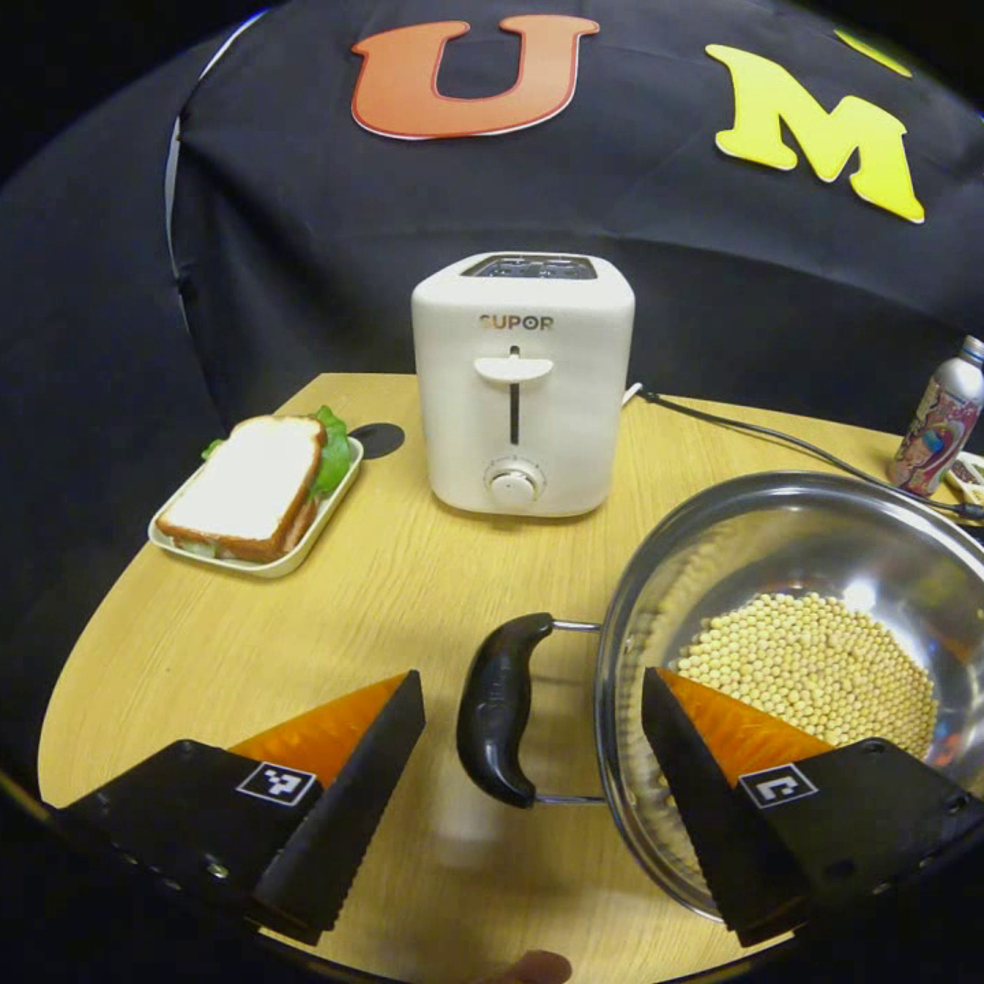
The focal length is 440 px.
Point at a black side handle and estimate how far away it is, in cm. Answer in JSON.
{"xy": [496, 688], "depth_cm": 12.7}
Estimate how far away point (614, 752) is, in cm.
10.7
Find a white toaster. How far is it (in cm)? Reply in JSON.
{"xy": [521, 312], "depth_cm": 18.7}
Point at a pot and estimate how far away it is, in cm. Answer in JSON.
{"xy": [782, 530], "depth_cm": 21.0}
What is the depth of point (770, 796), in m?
0.06
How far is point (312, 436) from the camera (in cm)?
27.4
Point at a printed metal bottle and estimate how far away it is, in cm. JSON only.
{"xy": [921, 466], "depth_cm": 30.2}
